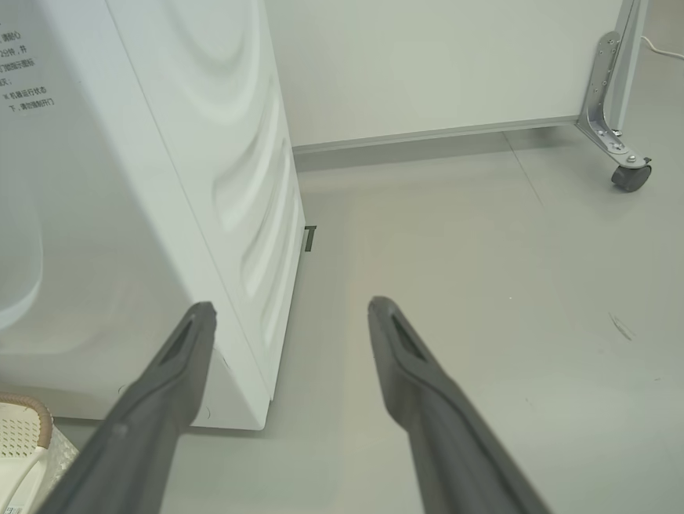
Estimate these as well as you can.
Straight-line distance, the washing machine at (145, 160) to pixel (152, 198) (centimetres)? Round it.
2
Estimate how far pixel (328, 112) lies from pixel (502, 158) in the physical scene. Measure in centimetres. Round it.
36
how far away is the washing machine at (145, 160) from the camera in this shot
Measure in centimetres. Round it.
23
